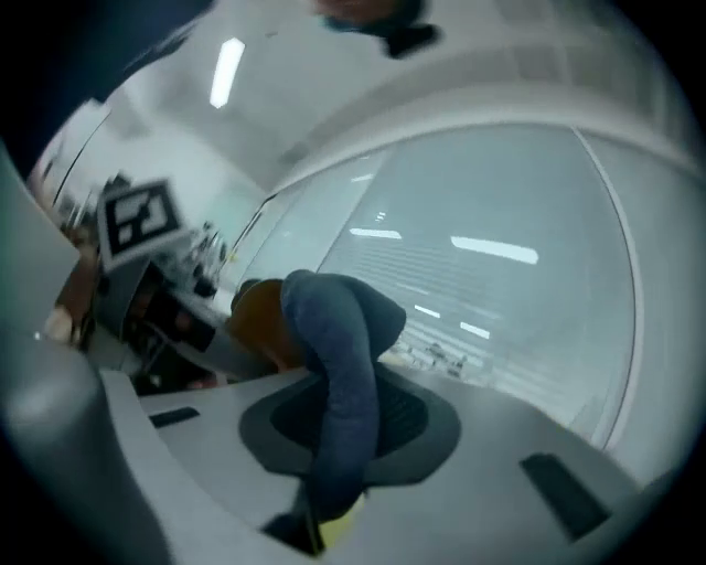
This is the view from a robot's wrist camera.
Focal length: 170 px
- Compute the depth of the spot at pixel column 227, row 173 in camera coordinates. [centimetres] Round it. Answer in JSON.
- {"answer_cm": 217}
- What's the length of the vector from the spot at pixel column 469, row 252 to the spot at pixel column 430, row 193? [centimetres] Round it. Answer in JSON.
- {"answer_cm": 29}
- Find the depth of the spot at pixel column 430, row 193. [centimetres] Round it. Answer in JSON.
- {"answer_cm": 55}
